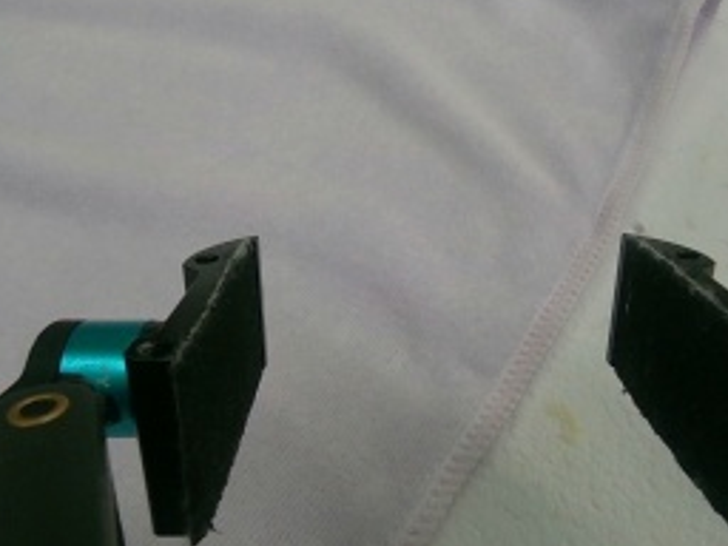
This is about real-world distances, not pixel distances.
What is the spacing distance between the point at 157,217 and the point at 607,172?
0.14m

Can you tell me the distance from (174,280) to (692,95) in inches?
7.19

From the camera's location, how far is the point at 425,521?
0.431 feet

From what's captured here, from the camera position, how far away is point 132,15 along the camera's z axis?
10.63 inches

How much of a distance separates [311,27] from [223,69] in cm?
4.2

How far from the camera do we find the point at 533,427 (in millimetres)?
142

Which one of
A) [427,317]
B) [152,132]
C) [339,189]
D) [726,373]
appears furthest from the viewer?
[152,132]

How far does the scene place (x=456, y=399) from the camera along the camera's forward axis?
0.485ft

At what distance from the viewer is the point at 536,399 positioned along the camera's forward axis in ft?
0.48

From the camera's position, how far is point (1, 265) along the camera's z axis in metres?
0.18

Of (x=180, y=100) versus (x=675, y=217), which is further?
(x=180, y=100)

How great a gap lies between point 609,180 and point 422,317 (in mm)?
77

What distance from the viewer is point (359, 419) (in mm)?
147

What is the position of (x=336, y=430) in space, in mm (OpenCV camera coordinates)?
(-6, 37, 145)

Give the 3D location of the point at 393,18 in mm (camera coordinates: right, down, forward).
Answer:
(12, -105, 253)

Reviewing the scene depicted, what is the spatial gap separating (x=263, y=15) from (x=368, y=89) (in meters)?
0.07

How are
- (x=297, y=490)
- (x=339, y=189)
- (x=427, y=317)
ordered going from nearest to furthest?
(x=297, y=490) < (x=427, y=317) < (x=339, y=189)

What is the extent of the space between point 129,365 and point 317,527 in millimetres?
78

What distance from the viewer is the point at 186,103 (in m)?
0.23

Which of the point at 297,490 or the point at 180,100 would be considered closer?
the point at 297,490

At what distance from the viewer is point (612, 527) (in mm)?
128

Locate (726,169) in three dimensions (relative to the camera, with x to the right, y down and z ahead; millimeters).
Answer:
(112, -32, 188)

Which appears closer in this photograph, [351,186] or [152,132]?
[351,186]
